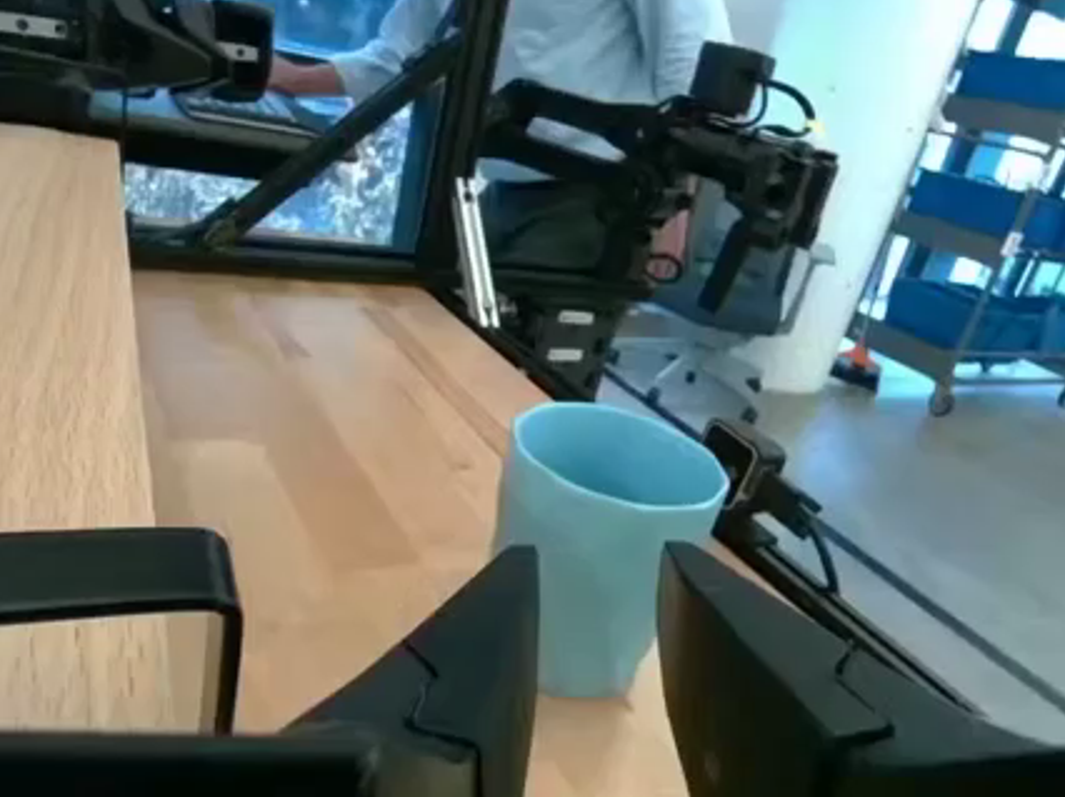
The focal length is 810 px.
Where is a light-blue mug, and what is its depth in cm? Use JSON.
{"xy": [618, 510], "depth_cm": 28.9}
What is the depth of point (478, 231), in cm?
77.9
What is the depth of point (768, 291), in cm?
287.0
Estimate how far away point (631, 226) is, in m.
0.881
